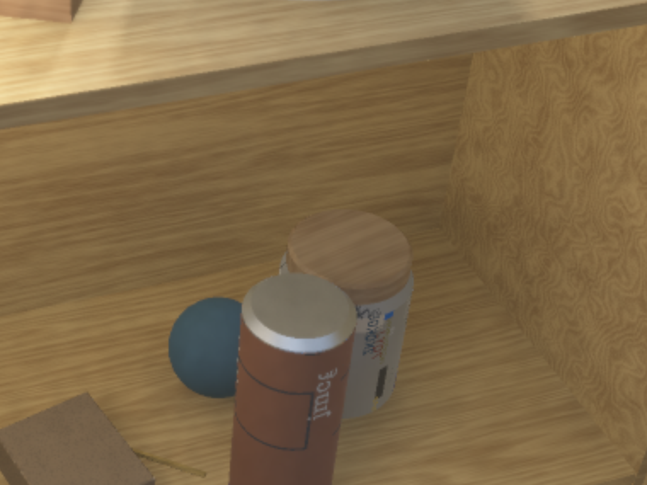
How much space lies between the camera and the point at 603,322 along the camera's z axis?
685mm

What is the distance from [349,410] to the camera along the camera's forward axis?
2.231 feet

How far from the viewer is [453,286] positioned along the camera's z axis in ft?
2.593

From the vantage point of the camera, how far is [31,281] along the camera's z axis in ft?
2.354
